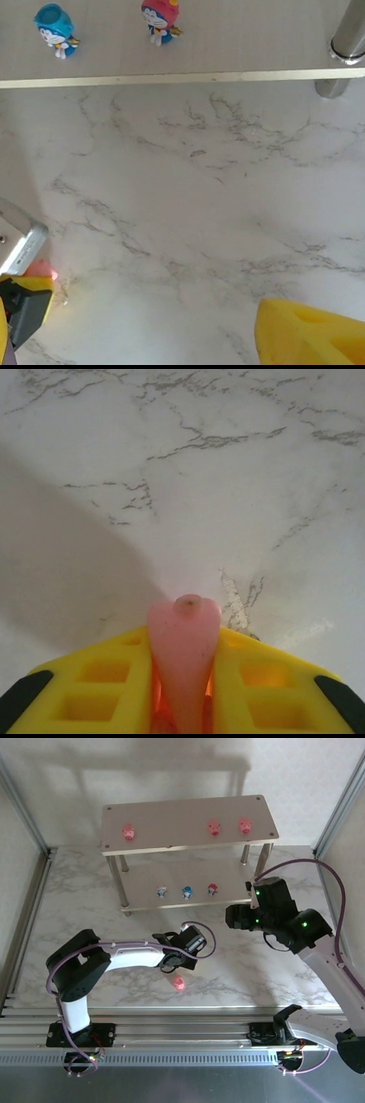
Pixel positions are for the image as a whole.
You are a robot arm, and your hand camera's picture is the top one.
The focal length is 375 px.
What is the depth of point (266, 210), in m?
0.33
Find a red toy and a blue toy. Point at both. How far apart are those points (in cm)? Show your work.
Red toy: pixel (159, 15), depth: about 29.1 cm
Blue toy: pixel (55, 29), depth: about 30.8 cm
Gap in the image plane: about 8.4 cm
Depth gap = 30.8 - 29.1 = 1.7 cm
Distance = sqrt(gap in the image plane^2 + depth gap^2) = sqrt(8.4^2 + 1.7^2) = 8.6 cm
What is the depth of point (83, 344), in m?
0.34
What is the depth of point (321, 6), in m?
0.30
